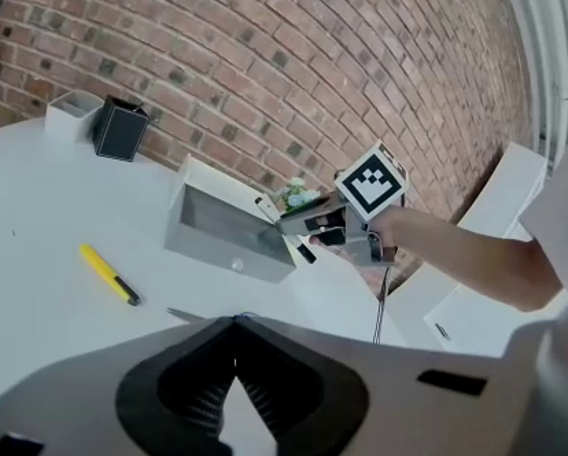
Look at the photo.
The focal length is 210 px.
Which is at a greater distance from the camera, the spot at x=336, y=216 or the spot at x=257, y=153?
The spot at x=257, y=153 sits farther back.
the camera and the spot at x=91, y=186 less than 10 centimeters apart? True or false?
false
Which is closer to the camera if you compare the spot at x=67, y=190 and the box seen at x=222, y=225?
The nearer one is the spot at x=67, y=190.
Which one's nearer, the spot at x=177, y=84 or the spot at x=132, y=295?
The spot at x=132, y=295.
